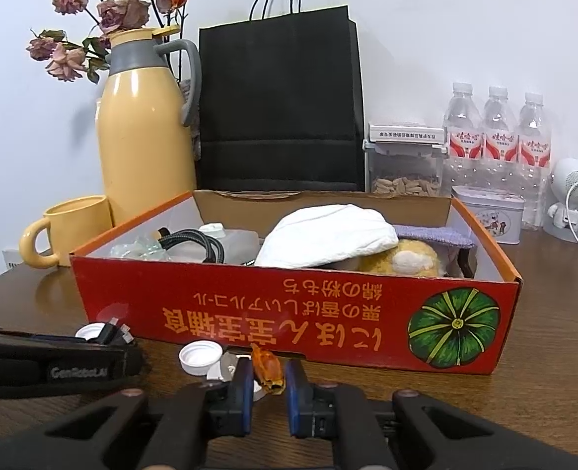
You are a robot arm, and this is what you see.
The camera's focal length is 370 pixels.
Input: what is distance of the box at (x=219, y=314) to the camera
A: 23.9 cm
B: 11.2 cm
Output: A
Input: what is distance of pixel (x=160, y=160) to the camera
A: 46.7 cm
B: 23.6 cm
C: 33.2 cm
Output: A
Input: what is distance of pixel (x=100, y=374) to the camera
A: 26.1 cm
B: 51.3 cm
C: 13.3 cm
Output: C
Input: what is distance of pixel (x=258, y=449) to the camera
A: 16.7 cm
B: 8.2 cm
Output: A
Input: what is distance of pixel (x=537, y=217) to the camera
A: 94.0 cm
B: 173.5 cm
C: 50.9 cm
D: 27.6 cm
Output: C
